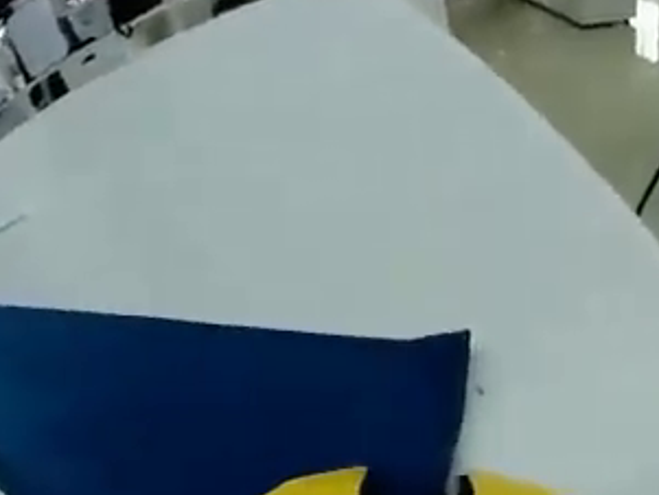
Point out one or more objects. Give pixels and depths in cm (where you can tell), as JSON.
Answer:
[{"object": "counter", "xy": [347, 169], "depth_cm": 24.6}, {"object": "blue sleeve", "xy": [193, 421]}]

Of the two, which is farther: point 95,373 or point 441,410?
point 95,373

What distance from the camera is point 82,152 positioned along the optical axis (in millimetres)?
461

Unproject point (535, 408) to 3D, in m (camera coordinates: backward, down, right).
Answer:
(-0.124, 0.049, 0.061)

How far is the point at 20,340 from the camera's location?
229 mm

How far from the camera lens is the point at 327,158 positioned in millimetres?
261

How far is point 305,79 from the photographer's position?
0.37m

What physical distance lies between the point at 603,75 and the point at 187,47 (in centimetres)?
180.5

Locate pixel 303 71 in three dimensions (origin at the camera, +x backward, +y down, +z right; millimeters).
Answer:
(-390, -155, -27)

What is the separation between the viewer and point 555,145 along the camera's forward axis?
21.4cm

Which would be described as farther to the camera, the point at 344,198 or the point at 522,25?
the point at 522,25

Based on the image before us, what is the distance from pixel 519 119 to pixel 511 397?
16.9cm

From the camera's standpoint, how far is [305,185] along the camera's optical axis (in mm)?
247

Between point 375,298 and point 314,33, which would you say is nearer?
point 375,298

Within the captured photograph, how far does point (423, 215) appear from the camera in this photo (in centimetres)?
20.0

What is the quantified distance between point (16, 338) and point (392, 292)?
0.23 m

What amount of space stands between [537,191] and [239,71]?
1.190ft

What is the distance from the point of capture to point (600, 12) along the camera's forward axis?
203.4 centimetres
